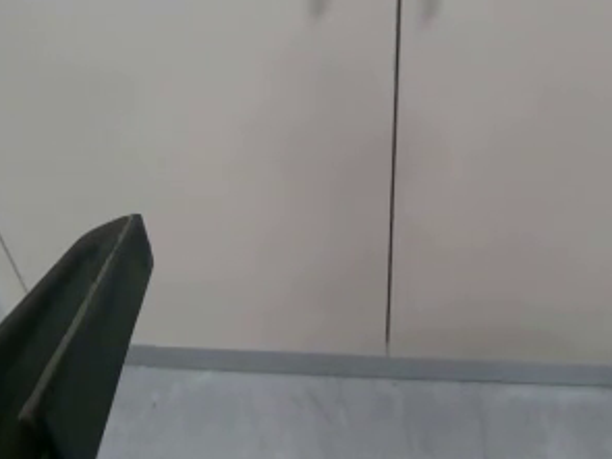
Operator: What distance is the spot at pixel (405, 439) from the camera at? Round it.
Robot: Approximately 0.87 m.
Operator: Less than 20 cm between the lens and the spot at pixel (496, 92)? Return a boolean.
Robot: False
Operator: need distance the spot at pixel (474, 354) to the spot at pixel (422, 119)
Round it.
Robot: I'd say 0.35 m.
